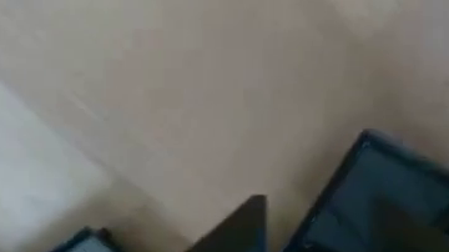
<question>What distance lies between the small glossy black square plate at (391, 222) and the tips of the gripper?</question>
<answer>That's about 24 mm.</answer>
